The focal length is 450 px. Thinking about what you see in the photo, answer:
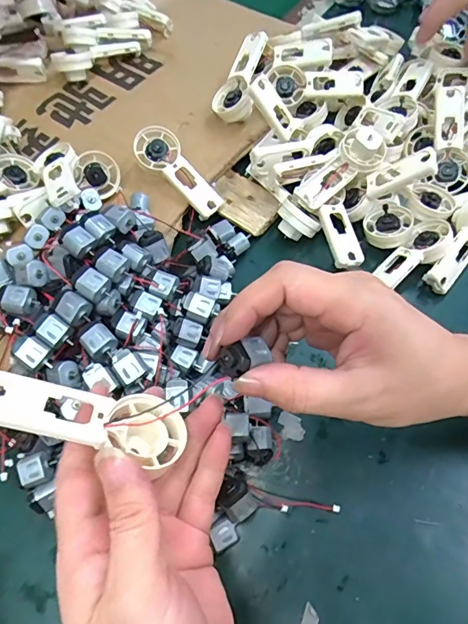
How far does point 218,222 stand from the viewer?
40.1 cm

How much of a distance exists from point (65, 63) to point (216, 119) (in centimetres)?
16.7

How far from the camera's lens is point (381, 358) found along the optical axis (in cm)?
20.7

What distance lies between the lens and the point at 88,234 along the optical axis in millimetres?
324

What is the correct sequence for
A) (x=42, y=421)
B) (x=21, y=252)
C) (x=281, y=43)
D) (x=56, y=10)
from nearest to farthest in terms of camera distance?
(x=42, y=421), (x=21, y=252), (x=281, y=43), (x=56, y=10)

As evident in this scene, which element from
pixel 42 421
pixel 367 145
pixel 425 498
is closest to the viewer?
pixel 42 421

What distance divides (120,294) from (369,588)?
256 millimetres

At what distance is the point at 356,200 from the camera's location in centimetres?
39.2

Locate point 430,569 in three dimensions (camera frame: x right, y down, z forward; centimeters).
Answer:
(12.5, 16.5, 28.8)

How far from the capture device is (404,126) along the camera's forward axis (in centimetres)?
38.7

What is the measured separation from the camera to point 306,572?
291 millimetres

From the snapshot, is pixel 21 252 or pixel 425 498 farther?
pixel 21 252

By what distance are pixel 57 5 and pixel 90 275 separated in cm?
39.1

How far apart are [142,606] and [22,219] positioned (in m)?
0.32

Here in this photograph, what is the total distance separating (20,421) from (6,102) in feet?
1.34

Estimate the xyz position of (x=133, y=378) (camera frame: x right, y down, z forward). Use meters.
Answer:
(-0.064, 0.042, 0.288)

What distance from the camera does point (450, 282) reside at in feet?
1.21

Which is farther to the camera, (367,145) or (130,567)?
(367,145)

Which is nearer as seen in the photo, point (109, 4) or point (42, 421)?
point (42, 421)

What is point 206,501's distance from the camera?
228 mm

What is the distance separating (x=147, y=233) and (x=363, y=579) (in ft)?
0.91

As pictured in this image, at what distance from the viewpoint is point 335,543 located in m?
0.30

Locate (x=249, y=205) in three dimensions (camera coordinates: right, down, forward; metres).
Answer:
(0.014, -0.096, 0.409)
